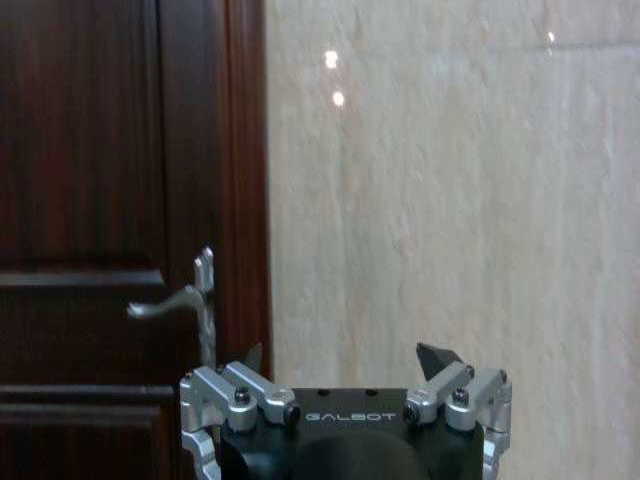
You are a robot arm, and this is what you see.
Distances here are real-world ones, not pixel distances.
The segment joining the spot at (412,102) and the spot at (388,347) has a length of 220 mm.
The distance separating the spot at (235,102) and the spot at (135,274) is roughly 294 mm.
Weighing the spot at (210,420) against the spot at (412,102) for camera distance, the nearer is the spot at (210,420).
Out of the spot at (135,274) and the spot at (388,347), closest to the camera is the spot at (388,347).
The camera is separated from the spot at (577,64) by 359 mm.
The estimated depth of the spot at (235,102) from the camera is 377 mm.
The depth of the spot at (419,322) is 393 mm.
